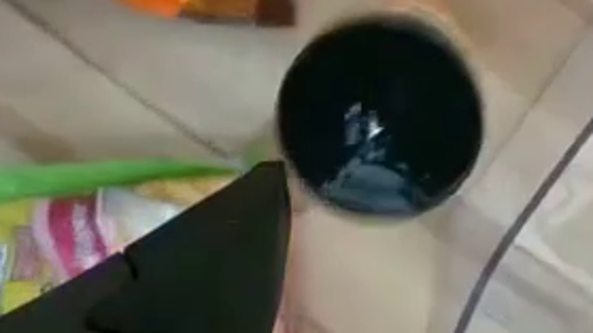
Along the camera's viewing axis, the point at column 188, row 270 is 7.5 cm out.
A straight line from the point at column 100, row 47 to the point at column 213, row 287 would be 20.3 cm long.
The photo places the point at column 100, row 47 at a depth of 26.3 cm.
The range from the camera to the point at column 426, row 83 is 13.7 cm.
